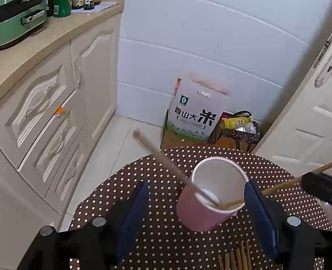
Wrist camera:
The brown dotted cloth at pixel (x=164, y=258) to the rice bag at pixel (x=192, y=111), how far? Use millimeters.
Roughly 799 mm.
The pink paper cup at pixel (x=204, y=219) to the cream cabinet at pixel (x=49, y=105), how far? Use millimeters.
Roughly 602 mm.
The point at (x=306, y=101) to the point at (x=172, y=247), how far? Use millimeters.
Roughly 810 mm.
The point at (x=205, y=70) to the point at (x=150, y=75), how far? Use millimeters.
Roughly 316 mm.
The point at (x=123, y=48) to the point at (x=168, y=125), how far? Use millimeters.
Roughly 510 mm.
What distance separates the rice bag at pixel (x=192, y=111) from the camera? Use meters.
0.973 m from the camera.
